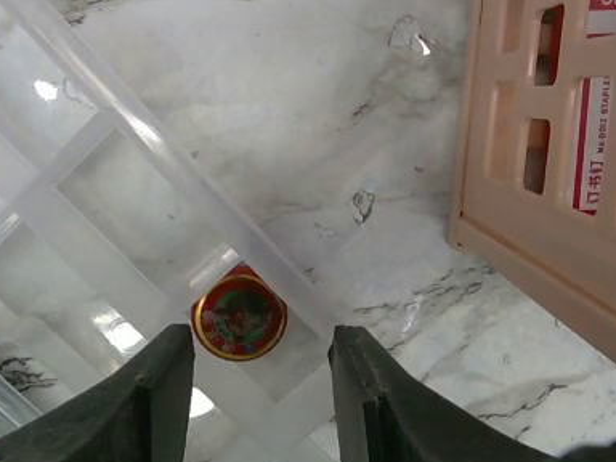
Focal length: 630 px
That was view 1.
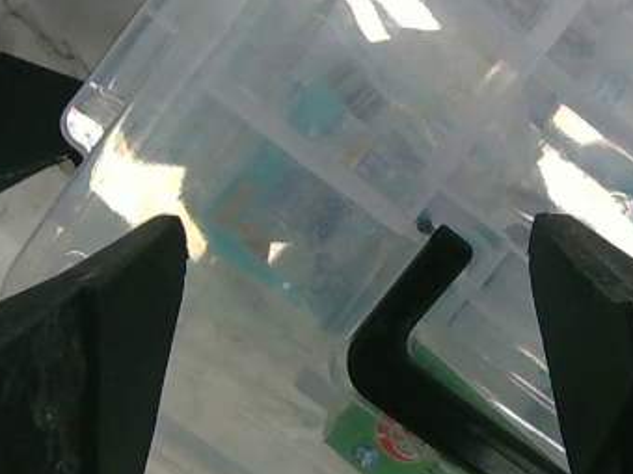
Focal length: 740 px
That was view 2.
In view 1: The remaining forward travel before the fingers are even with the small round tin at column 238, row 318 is 1.3 centimeters.
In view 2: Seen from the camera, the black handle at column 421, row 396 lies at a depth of 15.8 centimeters.
